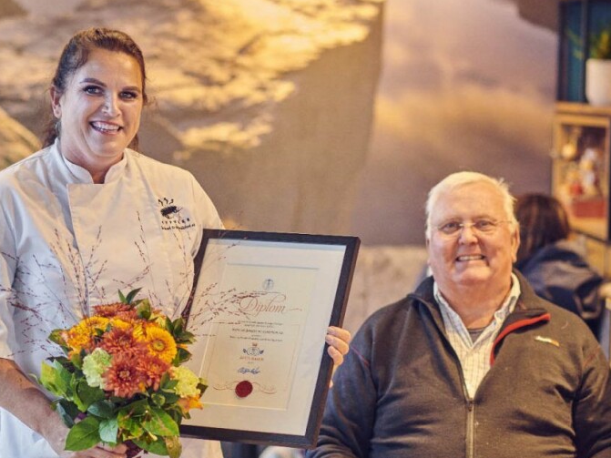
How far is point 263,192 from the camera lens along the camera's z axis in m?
5.90

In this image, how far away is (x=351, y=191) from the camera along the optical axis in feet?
19.5

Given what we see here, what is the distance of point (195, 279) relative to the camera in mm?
2476

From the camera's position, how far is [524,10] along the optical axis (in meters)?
5.95

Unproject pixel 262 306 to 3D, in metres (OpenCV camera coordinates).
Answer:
(-0.09, 0.17, 2.52)

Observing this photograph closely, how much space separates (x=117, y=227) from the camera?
2363 mm

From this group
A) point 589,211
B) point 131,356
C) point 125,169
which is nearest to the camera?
point 131,356

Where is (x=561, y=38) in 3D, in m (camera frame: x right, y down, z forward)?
(1.30, -0.97, 5.98)

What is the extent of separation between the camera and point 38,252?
2269 millimetres

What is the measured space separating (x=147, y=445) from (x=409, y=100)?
13.2ft

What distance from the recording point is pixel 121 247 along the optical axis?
2.36 meters

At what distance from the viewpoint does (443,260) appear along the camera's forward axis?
293cm

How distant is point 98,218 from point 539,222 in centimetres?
281

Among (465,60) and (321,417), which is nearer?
(321,417)

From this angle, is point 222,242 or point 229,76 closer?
point 222,242

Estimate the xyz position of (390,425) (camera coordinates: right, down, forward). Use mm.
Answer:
(204, 474, 2811)

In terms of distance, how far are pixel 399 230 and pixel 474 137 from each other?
612 millimetres

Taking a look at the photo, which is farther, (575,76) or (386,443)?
(575,76)

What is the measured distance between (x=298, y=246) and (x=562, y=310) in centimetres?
78

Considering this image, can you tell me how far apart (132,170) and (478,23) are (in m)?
3.83

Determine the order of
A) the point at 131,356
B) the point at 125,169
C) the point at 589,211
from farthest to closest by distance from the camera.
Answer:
the point at 589,211, the point at 125,169, the point at 131,356

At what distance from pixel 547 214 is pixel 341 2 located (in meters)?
1.75

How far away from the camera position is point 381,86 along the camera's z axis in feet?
19.4
